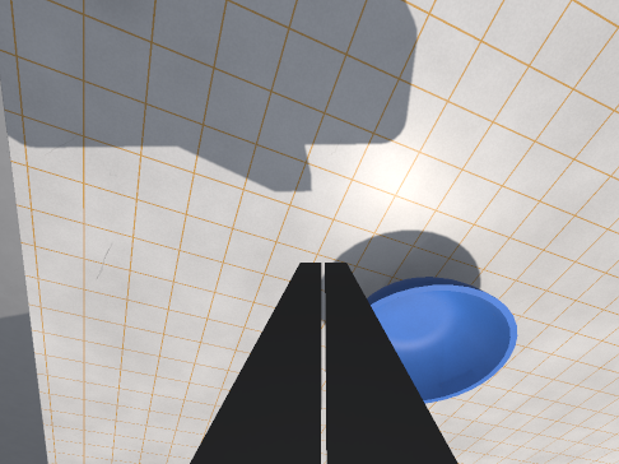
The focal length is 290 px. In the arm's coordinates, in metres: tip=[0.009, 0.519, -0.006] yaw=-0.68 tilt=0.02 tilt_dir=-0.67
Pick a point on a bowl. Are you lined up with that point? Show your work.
Bowl: pixel (445, 333)
Where the gripper would land: (321, 215)
Offset right in the image ≈ 0.065 m
Offset up in the image ≈ -0.069 m
Image right, in the arm's axes = (cos(yaw), sin(yaw)) = (cos(-0.68), sin(-0.68)) = (0.778, -0.629)
Image up, in the arm's axes = (-sin(yaw), cos(yaw)) = (0.629, 0.778)
Move = offset right * image right + offset up * image up = 0.065 * (0.778, -0.629) + (-0.069) * (0.629, 0.778) = (0.007, -0.095) m
New position = tip + move = (0.009, 0.519) + (0.007, -0.095) = (0.016, 0.424) m
Length of the move = sqrt(0.007^2 + (-0.095)^2) = 0.095 m
Lined up (within 0.02 m)? 0.095 >= 0.02, so no
